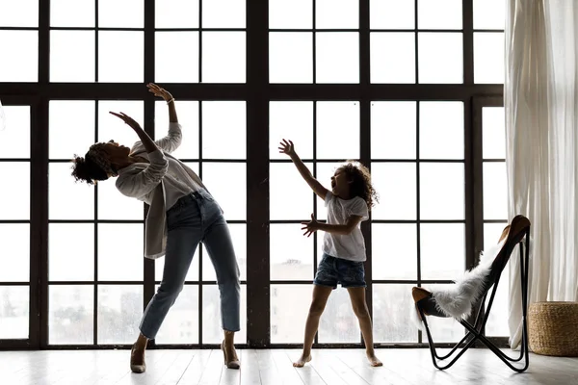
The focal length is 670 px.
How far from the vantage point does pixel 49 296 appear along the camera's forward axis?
4281 millimetres

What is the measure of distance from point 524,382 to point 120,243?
2541mm

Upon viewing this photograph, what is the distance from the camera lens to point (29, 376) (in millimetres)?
3242

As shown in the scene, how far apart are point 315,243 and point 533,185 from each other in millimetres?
1415

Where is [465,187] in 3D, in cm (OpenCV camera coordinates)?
(116, -3, 441)

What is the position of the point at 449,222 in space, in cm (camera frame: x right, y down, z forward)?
(105, 20, 441)

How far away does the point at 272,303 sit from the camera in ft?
14.2

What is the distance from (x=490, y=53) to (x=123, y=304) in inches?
115

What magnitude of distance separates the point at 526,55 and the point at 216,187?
7.03ft

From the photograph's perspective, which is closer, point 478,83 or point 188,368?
point 188,368

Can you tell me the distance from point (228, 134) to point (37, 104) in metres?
1.24

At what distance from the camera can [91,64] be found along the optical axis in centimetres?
438

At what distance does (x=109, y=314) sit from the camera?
4.29 metres

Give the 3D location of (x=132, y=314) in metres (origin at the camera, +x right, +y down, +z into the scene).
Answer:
(-1.00, 0.78, 4.29)

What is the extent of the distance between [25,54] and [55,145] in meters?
0.63

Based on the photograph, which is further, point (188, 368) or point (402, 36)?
point (402, 36)

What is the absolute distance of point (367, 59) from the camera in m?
4.41

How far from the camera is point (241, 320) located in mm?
4293

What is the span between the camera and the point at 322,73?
4.43 meters

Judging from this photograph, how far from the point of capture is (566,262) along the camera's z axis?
4.19m

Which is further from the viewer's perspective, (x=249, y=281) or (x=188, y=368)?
(x=249, y=281)
